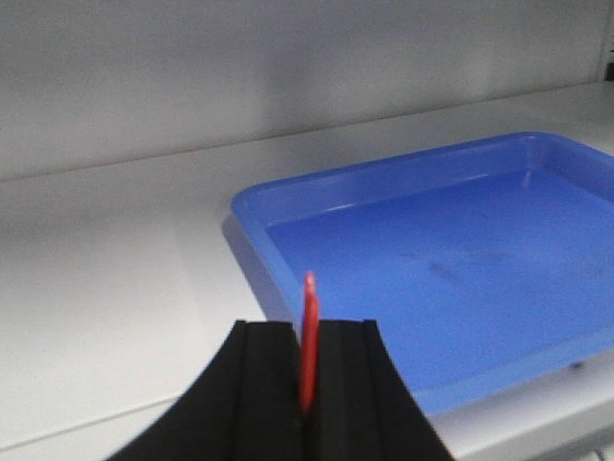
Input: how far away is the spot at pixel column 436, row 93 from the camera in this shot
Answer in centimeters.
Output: 69.1 cm
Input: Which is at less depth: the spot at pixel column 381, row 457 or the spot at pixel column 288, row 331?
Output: The spot at pixel column 381, row 457
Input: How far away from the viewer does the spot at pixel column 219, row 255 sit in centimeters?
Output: 41.0 cm
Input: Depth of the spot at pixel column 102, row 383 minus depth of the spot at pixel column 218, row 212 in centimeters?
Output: -16.1 cm
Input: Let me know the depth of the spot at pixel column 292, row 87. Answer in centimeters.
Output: 61.7 cm
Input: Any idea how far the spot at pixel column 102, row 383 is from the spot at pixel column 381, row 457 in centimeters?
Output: 27.1 cm
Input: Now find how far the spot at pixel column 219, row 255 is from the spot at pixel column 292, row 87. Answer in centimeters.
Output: 28.0 cm
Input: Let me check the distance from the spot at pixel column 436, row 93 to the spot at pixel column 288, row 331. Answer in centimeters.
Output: 63.5 cm
